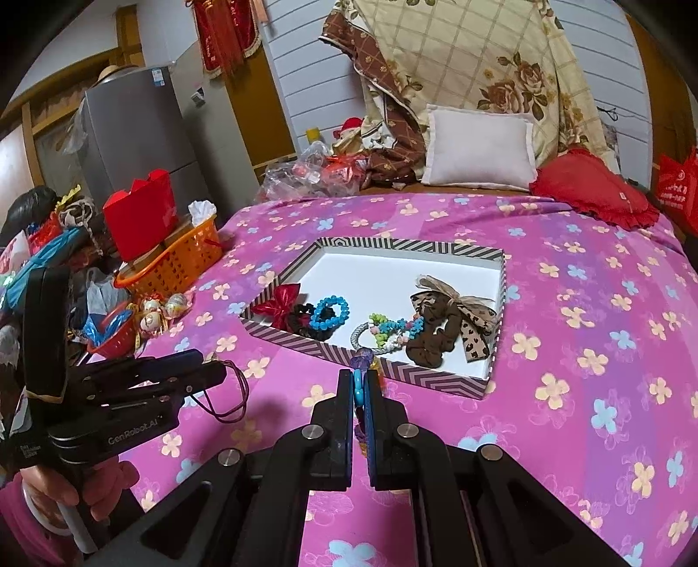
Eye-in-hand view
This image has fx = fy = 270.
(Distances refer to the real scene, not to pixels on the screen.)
A straight line from the point at (277, 235) to the point at (283, 135) would be 0.888 m long.
A straight line from the point at (571, 202) to the point at (363, 324) would be 0.631 m long.
A straight line from the point at (323, 146) to the point at (395, 106) would be 0.347 m long.
Of the two, the point at (363, 324) and the point at (571, 202), the farther is the point at (571, 202).
